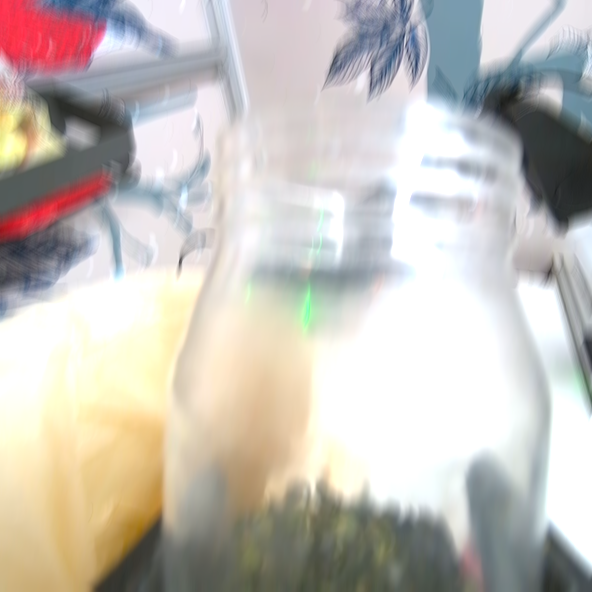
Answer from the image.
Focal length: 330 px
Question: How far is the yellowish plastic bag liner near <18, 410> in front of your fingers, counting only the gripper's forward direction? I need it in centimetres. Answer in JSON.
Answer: {"value_cm": 11.6}

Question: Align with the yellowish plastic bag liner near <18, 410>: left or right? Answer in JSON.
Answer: {"value": "left"}

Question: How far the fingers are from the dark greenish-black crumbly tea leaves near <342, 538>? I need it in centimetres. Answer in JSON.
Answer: {"value_cm": 2.8}

